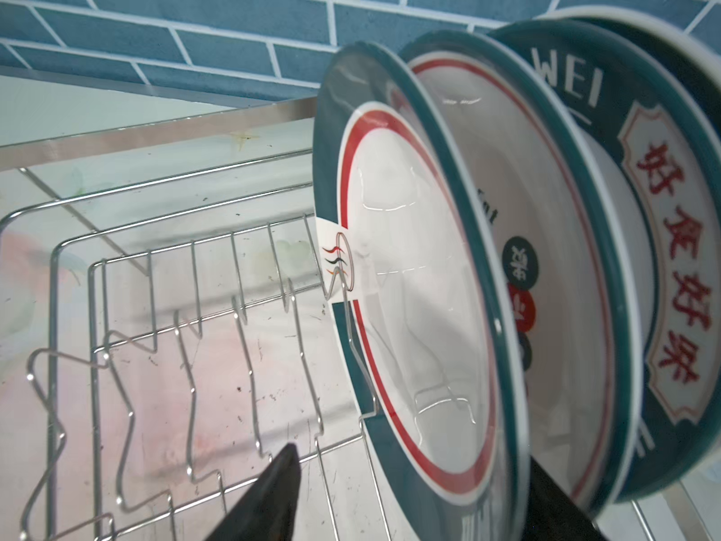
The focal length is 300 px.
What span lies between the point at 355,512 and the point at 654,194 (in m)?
0.243

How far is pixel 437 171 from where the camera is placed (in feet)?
0.224

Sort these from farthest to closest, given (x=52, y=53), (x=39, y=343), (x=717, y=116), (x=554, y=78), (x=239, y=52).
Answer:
(x=52, y=53) → (x=239, y=52) → (x=39, y=343) → (x=554, y=78) → (x=717, y=116)

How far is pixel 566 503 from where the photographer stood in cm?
5.8

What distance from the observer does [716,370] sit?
0.068m

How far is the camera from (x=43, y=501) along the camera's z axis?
0.224m

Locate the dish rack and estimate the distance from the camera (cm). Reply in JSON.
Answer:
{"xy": [143, 327], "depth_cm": 26.4}

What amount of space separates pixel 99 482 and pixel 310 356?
15.8cm

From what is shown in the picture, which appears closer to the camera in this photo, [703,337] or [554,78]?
[703,337]

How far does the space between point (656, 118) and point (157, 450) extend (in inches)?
12.52

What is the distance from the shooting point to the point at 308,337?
0.257 meters

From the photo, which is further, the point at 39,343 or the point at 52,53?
the point at 52,53

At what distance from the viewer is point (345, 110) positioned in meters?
0.138

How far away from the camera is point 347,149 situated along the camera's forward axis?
0.153 metres

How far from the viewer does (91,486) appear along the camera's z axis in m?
0.226

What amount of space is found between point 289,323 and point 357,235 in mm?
119

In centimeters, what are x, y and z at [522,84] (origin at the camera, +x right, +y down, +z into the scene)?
(4.1, -4.4, 7.4)

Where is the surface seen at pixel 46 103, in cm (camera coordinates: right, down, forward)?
(-30.5, -15.3, 34.6)
